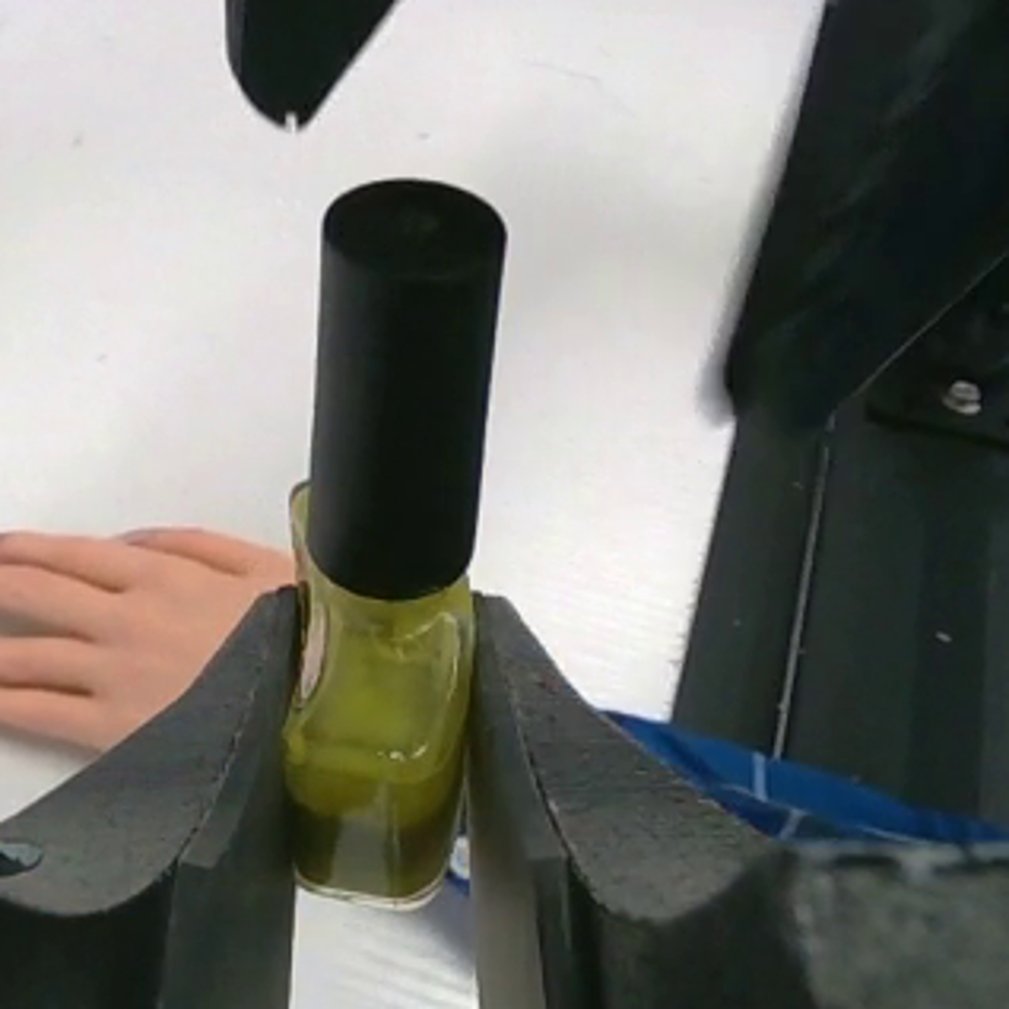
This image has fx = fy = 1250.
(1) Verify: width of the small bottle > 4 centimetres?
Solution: No
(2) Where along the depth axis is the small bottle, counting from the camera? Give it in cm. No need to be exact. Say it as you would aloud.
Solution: Twelve centimetres
